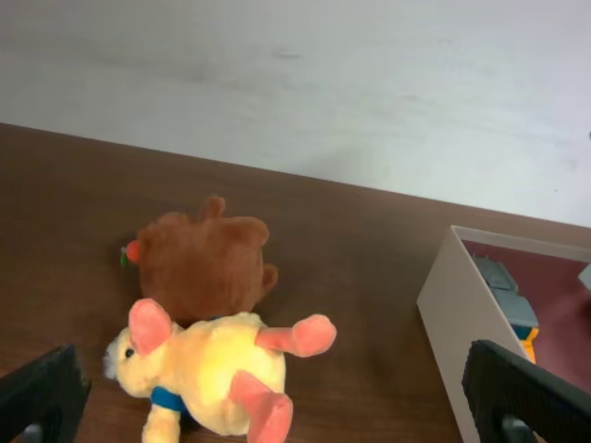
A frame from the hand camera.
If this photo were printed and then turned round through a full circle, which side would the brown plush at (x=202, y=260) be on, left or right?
left
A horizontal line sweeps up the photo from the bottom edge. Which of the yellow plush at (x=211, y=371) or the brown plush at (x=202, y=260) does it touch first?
the yellow plush
